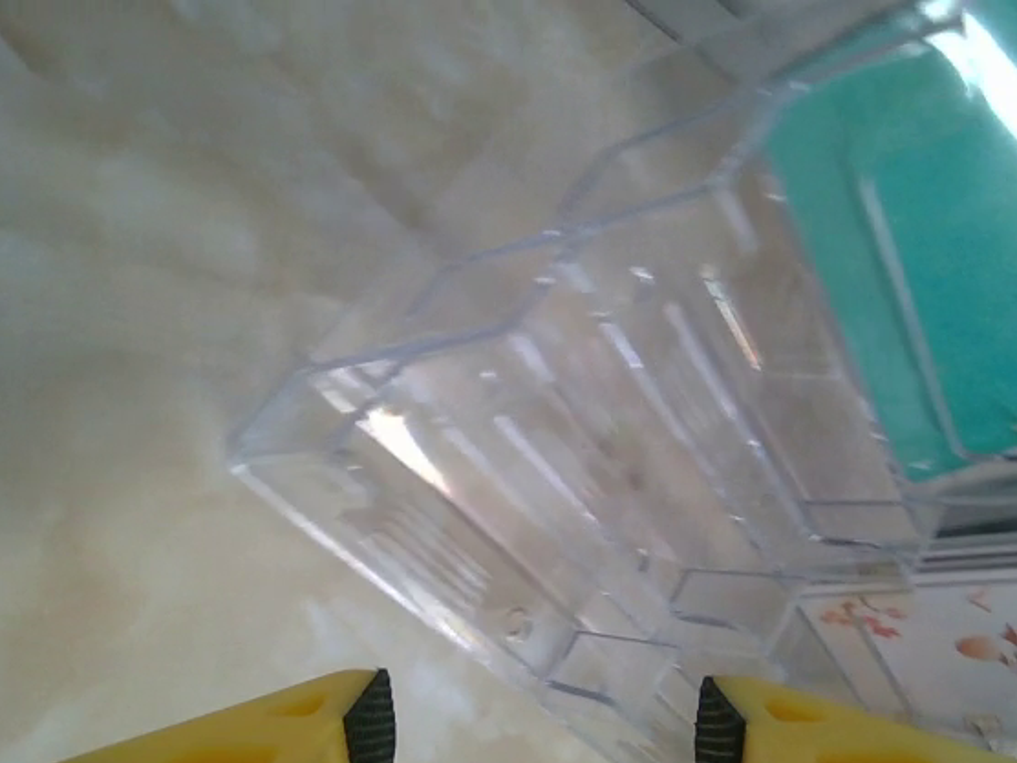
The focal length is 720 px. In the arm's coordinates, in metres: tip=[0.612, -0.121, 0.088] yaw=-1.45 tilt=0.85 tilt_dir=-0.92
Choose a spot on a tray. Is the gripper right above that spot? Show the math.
Tray: at (571, 478)
Where the gripper would land: (317, 606)
Gap right in the picture ≈ 0.068 m
Gap up in the picture ≈ 0.021 m
Picture right, in the arm's axes = (cos(yaw), sin(yaw)) = (cos(-1.45), sin(-1.45)) = (0.121, -0.993)
Picture up, in the arm's axes = (-sin(yaw), cos(yaw)) = (0.993, 0.121)
Move = gap right × picture right + gap up × picture up = 0.068 × (0.121, -0.993) + 0.021 × (0.993, 0.121) = (0.029, -0.065) m
Target = tip + move = (0.612, -0.121) + (0.029, -0.065) = (0.641, -0.186) m
Length of the move = √(0.029² + (-0.065)²) = 0.071 m
Lined up (within 0.02 m)? 0.071 ≥ 0.02, so no
